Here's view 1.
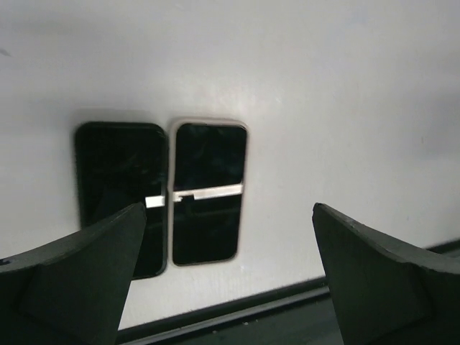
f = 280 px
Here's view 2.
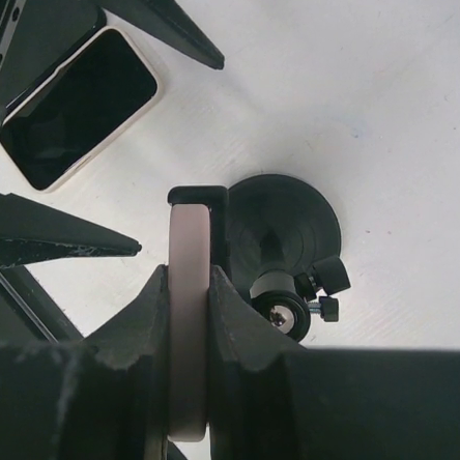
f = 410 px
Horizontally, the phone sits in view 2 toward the left.
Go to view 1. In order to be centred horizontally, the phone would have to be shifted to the right.
